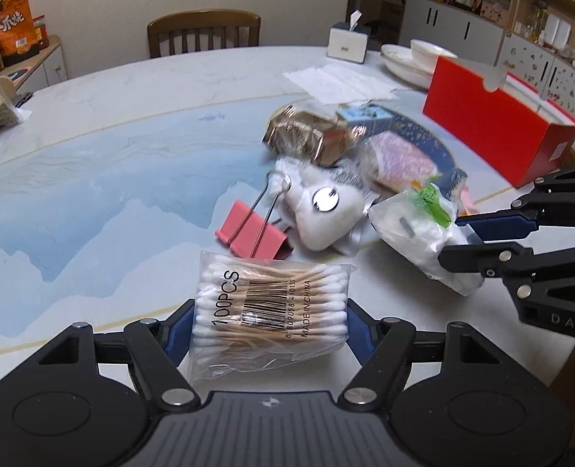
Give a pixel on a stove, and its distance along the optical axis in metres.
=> no stove in this image
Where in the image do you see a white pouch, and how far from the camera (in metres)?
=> (321,212), 0.210 meters
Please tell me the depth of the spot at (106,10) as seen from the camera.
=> about 0.807 meters
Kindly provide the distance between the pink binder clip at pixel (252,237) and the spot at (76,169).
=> about 0.234 meters
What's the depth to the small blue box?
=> about 0.342 meters
